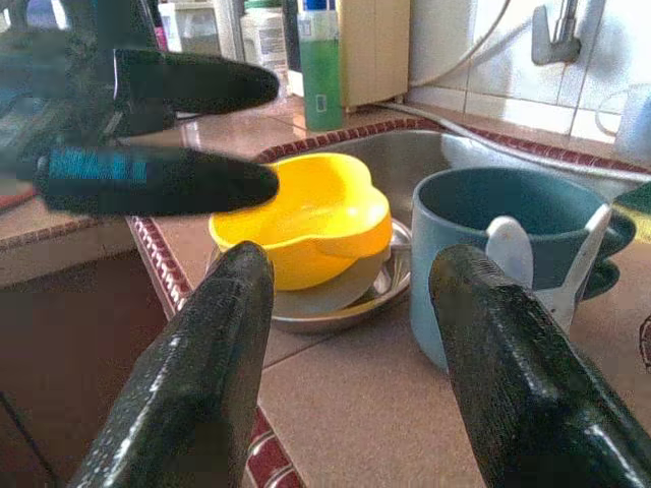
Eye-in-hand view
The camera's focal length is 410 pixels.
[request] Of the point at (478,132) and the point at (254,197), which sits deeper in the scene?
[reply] The point at (478,132)
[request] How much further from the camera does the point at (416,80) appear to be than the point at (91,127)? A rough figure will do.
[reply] About 615 millimetres
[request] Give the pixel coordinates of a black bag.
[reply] Not in this picture
